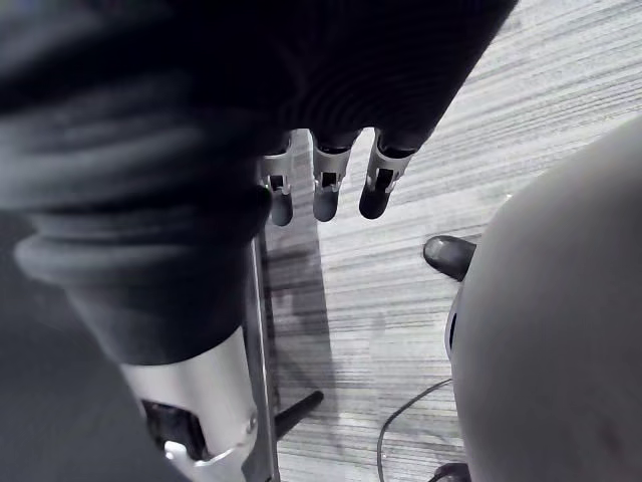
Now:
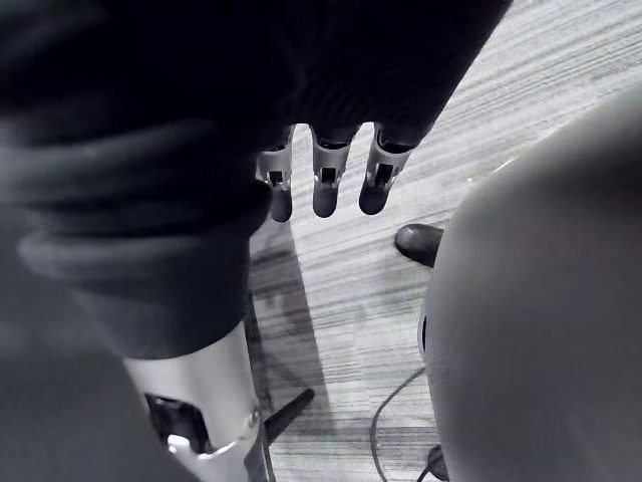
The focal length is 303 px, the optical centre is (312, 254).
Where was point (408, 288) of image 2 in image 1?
[431, 301]
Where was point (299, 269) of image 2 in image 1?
[320, 270]
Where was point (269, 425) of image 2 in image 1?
[276, 422]
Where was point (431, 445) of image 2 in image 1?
[439, 463]
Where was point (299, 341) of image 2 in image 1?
[313, 342]
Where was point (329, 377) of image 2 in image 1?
[340, 381]
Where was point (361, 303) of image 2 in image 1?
[380, 311]
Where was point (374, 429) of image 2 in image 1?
[381, 439]
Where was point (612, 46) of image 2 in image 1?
out of view
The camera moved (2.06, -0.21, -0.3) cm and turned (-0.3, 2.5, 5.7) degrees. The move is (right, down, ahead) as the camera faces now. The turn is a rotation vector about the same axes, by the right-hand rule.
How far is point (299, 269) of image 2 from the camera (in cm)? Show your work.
Match in image 1: (320, 270)
Lens distortion: small
Without the rotation = (320, 270) rotated by (0.3, -2.5, -5.7) degrees = (308, 268)
Shift in x = 308 - 299 = 9 px, too small to triangulate
Depth: about 65.4 cm
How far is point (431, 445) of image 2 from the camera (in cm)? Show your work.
Match in image 1: (439, 463)
Lens distortion: small
Without the rotation = (439, 463) rotated by (0.3, -2.5, -5.7) degrees = (443, 444)
Shift in x = 443 - 431 = 12 px
Pixels from centre = 443 - 312 = 131 px
Depth = (focal length * move right - pixels from centre * move ahead) / shift = (303 * 2.06 - 131 * (-0.3)) / 12 = (624.18 - (-39.3)) / 12 = 663.48 / 12 = 55.3 cm
